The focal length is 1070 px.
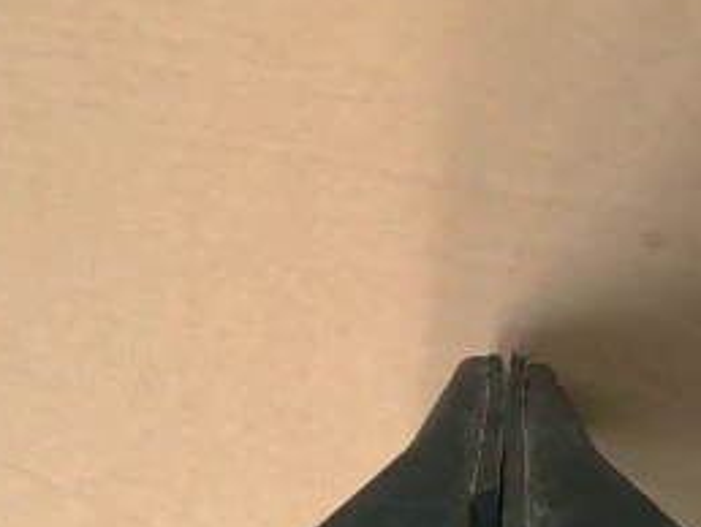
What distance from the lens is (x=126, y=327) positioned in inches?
8.25

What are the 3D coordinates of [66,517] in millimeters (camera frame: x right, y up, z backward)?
(-57, -52, -230)

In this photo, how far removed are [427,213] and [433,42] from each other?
0.085 ft

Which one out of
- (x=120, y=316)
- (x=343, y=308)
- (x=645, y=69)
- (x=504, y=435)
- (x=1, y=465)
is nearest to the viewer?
(x=504, y=435)

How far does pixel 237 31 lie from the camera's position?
0.595ft

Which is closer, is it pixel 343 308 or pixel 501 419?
pixel 501 419

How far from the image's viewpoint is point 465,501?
93 mm

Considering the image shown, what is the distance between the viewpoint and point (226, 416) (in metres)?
0.198

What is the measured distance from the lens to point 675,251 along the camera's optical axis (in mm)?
143

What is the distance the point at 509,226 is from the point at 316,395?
4.9cm

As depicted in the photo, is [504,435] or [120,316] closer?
[504,435]

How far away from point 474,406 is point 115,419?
113 mm

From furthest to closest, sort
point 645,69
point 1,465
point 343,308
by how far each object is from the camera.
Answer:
point 1,465, point 343,308, point 645,69

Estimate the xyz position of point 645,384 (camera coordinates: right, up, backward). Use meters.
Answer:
(0.042, -0.017, -0.149)

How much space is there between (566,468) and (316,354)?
0.288ft

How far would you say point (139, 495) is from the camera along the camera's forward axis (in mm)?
216

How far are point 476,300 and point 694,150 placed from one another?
41 mm

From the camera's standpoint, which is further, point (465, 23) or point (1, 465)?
point (1, 465)

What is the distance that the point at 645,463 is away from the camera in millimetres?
151

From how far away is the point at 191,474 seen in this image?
0.676 ft

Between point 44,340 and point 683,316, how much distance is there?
0.437ft

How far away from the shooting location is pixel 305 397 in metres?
0.186

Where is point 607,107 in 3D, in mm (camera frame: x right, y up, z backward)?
(36, 22, -146)
